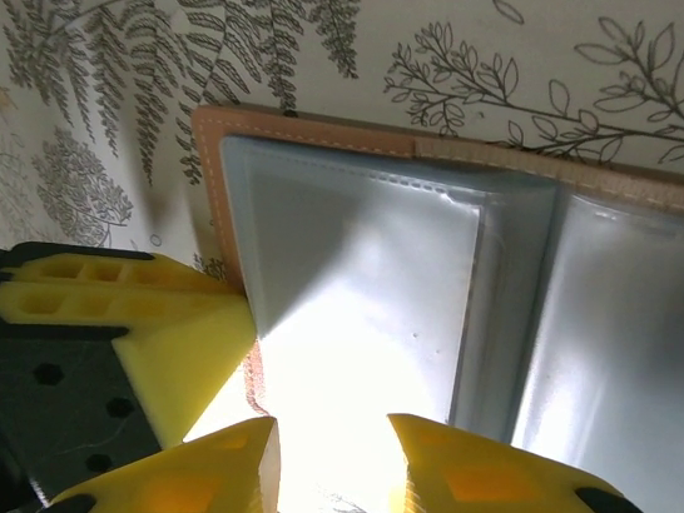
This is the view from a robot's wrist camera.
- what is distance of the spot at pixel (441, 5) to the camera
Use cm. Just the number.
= 7.9
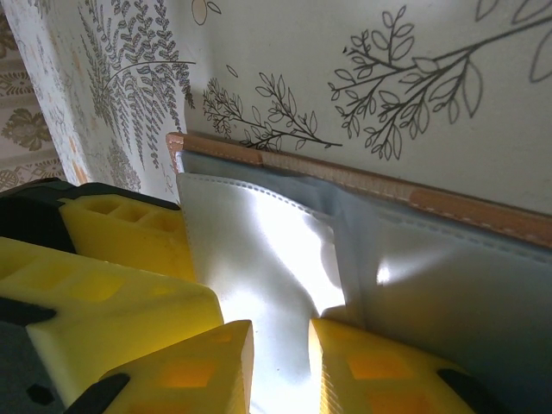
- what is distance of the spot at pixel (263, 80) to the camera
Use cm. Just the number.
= 8.6
